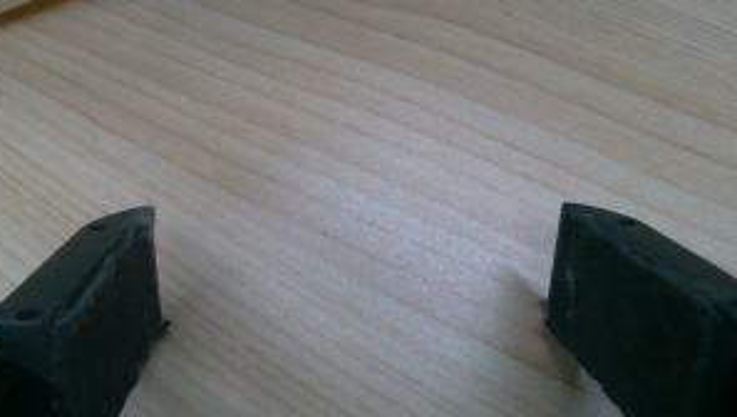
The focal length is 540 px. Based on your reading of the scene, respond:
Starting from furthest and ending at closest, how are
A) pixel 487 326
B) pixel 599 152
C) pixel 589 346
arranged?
pixel 599 152, pixel 487 326, pixel 589 346

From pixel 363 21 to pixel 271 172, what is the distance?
5.2 cm

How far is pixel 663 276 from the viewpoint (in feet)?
0.228

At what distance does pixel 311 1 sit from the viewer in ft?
0.476

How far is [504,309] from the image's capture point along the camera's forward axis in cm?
10.9

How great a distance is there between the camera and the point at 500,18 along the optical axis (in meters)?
0.148

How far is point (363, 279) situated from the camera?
0.359 ft

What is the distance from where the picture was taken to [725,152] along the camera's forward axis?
13.3cm

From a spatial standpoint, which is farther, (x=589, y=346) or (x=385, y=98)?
(x=385, y=98)

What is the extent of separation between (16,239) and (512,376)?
0.103 metres

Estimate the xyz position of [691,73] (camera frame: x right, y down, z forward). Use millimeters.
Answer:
(81, -34, 145)

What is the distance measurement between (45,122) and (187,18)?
0.150ft

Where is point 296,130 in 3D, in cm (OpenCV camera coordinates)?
(-1.7, -1.8, 12.5)

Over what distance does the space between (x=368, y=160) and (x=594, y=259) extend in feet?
0.182

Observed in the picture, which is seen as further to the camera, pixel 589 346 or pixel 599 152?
pixel 599 152

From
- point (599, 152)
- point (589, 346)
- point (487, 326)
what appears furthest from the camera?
point (599, 152)

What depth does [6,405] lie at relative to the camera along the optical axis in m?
0.055

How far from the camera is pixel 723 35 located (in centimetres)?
15.2

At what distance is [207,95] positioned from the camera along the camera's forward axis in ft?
0.417

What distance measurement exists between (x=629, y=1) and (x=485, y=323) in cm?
10.5

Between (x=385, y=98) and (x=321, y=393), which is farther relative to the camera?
(x=385, y=98)

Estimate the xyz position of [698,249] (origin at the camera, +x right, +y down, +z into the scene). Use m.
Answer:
(0.068, 0.008, 0.121)

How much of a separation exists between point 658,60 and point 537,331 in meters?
0.083
